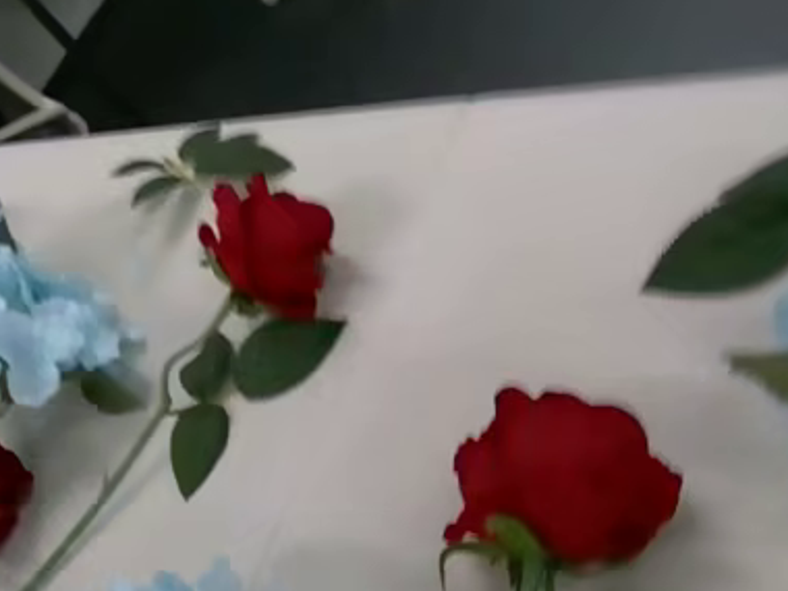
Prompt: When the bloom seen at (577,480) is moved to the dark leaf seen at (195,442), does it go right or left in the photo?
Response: Left

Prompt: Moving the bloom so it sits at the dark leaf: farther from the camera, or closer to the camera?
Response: Farther

